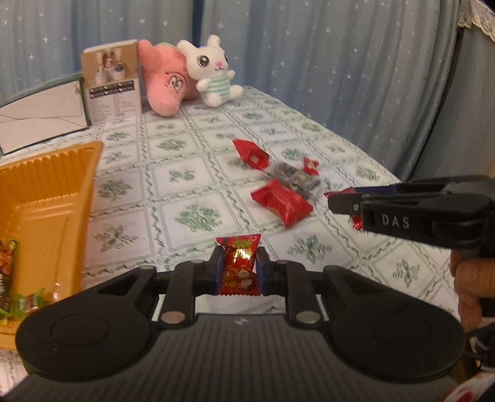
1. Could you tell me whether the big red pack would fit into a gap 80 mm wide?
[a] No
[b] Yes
[b] Yes
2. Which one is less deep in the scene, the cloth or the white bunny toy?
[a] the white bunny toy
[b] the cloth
[b] the cloth
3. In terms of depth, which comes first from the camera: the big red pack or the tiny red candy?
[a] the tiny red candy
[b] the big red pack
[b] the big red pack
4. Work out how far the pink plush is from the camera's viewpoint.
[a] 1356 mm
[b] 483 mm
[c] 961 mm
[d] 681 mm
[b] 483 mm
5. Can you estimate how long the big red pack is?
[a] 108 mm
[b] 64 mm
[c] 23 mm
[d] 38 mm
[b] 64 mm
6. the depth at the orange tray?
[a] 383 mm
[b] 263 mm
[b] 263 mm
